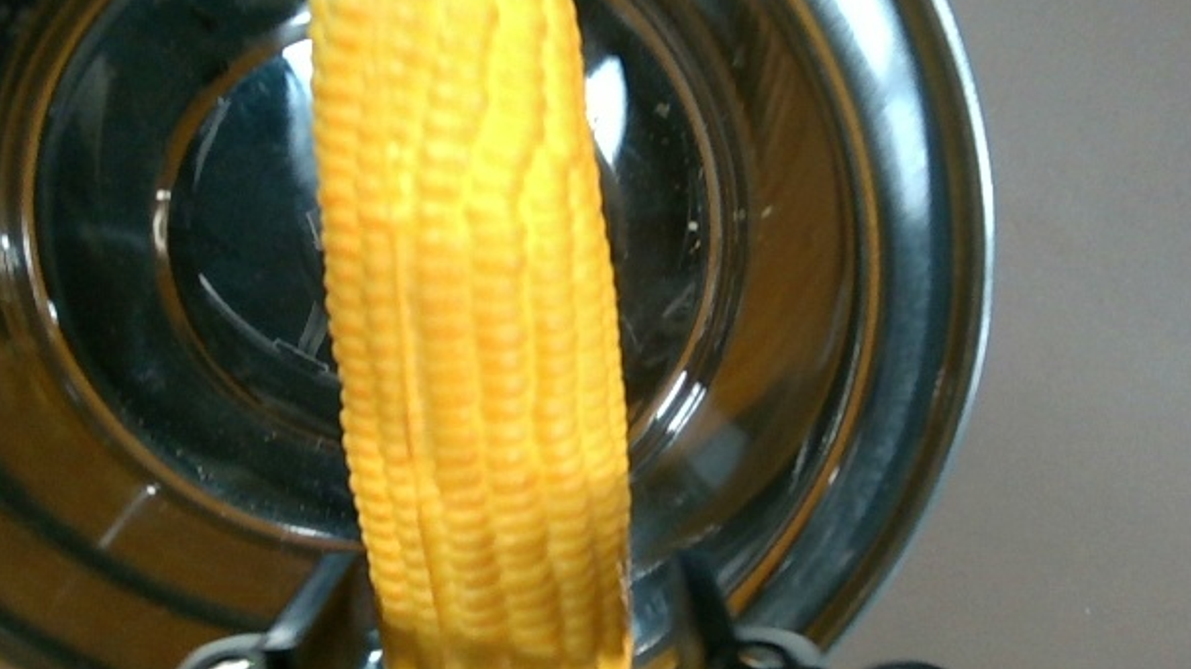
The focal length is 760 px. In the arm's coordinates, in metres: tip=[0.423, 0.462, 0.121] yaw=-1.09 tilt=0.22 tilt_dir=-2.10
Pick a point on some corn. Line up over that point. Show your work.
Corn: pixel (469, 301)
Spot straight below the gripper: (517, 577)
Offset right in the image: about -0.007 m
Offset up in the image: about 0.070 m
Image right, in the arm's axes = (cos(yaw), sin(yaw)) = (cos(-1.09), sin(-1.09)) = (0.462, -0.887)
Image up, in the arm's axes = (-sin(yaw), cos(yaw)) = (0.887, 0.462)
Move = offset right * image right + offset up * image up = -0.007 * (0.462, -0.887) + 0.070 * (0.887, 0.462) = (0.059, 0.039) m
Goal = tip + move = (0.423, 0.462) + (0.059, 0.039) = (0.482, 0.501) m
Distance to move = sqrt(0.059^2 + 0.039^2) = 0.071 m
Lined up before the move (within 0.02 m)? 0.071 >= 0.02, so no
